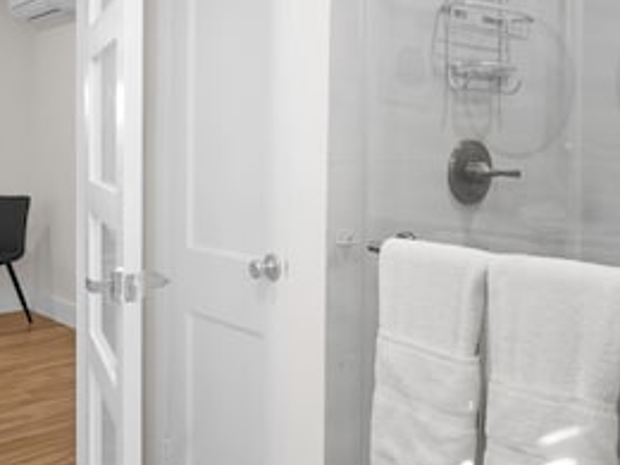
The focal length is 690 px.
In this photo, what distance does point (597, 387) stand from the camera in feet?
3.49

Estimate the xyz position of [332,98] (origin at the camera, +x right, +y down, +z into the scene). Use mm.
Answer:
(58, -301, 1556)

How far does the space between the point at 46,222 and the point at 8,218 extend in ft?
1.24

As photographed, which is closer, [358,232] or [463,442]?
[463,442]

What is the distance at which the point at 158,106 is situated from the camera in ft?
7.69

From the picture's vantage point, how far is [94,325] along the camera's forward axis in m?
2.25

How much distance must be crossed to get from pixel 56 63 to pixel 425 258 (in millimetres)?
4391

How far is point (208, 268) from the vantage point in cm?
219

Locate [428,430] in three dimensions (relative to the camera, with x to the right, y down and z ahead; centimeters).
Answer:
(23, 37, 134)

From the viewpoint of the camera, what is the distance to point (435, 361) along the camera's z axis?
133 cm

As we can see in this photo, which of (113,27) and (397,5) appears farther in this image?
(113,27)

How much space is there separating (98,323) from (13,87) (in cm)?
372

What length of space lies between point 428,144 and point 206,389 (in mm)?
1174

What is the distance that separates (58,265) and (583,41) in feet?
15.1

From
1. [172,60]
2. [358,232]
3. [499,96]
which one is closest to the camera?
[499,96]

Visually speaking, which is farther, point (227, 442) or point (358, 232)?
point (227, 442)

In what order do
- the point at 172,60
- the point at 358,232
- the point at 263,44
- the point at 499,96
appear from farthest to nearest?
1. the point at 172,60
2. the point at 263,44
3. the point at 358,232
4. the point at 499,96

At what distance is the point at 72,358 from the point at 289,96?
9.86ft

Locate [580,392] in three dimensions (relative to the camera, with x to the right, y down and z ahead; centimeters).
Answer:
(44, 26, 109)

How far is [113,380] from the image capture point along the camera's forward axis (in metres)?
1.91

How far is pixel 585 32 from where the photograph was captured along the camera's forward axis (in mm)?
1117

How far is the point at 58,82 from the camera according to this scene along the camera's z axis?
5.10m

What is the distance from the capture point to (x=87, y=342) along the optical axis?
93.8 inches
